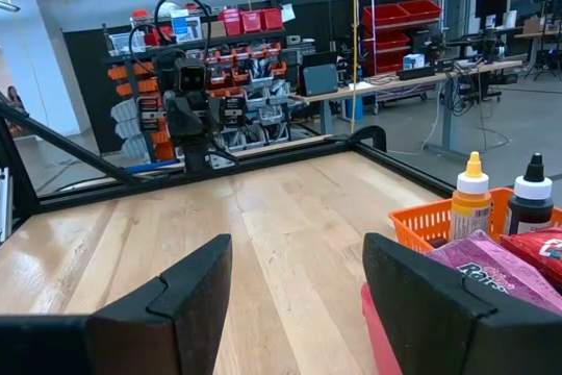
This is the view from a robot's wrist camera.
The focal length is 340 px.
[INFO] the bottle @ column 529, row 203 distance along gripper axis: 7.4 in.
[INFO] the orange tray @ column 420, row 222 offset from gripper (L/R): Right: 6.6 in.
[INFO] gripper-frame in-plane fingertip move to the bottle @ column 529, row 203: Right: 9.3 in / down: 2.5 in.
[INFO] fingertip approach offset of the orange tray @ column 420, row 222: 9.8 in.
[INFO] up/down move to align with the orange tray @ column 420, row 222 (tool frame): Down: 4.4 in.
